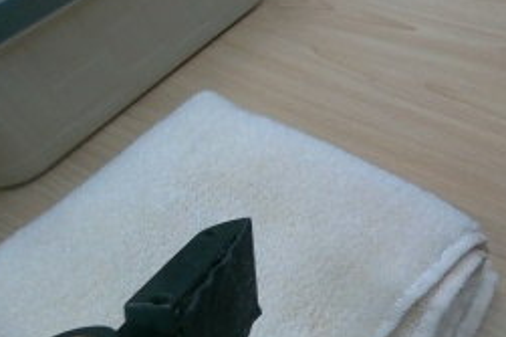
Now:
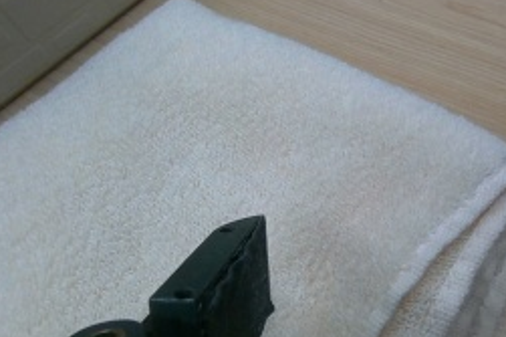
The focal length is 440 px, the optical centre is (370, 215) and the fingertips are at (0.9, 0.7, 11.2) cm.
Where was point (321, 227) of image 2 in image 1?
[321, 283]
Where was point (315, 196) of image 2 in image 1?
[316, 259]
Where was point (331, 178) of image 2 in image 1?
[329, 244]
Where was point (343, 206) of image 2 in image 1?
[339, 267]
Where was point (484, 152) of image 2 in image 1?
[448, 224]
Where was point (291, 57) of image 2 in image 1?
[297, 145]
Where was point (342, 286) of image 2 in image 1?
[337, 331]
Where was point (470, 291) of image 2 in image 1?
[438, 334]
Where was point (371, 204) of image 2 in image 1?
[360, 266]
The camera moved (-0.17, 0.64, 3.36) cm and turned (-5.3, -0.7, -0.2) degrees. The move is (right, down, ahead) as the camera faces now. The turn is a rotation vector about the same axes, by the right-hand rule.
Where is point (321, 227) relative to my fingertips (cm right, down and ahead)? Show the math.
In image 1: (321, 283)
Lens distortion: small
Without the rotation = (321, 283) rotated by (5.3, 0.7, 0.2) degrees = (327, 242)
Disparity in y = 242 - 227 = 15 px
Pixels from centre = 242 - 215 = 27 px
Depth = (focal length * move down - pixels from centre * move ahead) / disparity = (440 * 0.64 - 27 * 3.36) / 15 = (281.6 - 90.72) / 15 = 190.88 / 15 = 12.7 cm
Right of the camera = (x - centre x) * depth / focal length = (321 - 370) * 12.7 / 440 = -1.4 cm
Down from the camera = (y - centre y) * depth / focal length = (227 - 215) * 12.7 / 440 = 0.3 cm
From the fingertips = (right, down, depth) - fingertips = (-1.4, 0.3, 12.7) - (0.9, 0.7, 11.2) = (-2.3, -0.4, 1.5) cm
Between the fingers? no
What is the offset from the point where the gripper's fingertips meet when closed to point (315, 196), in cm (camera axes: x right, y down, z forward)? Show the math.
In image 1: (316, 259)
Lens distortion: small
Without the rotation = (316, 259) rotated by (5.3, 0.7, 0.2) degrees = (322, 218)
Disparity in y = 218 - 196 = 22 px
Pixels from centre = 218 - 215 = 3 px
Depth = (focal length * move down - pixels from centre * move ahead) / disparity = (440 * 0.64 - 3 * 3.36) / 22 = (281.6 - 10.08) / 22 = 271.52 / 22 = 12.3 cm
Right of the camera = (x - centre x) * depth / focal length = (315 - 370) * 12.3 / 440 = -1.5 cm
Down from the camera = (y - centre y) * depth / focal length = (196 - 215) * 12.3 / 440 = -0.5 cm
From the fingertips = (right, down, depth) - fingertips = (-1.5, -0.5, 12.3) - (0.9, 0.7, 11.2) = (-2.4, -1.2, 1.1) cm
Between the fingers? maybe
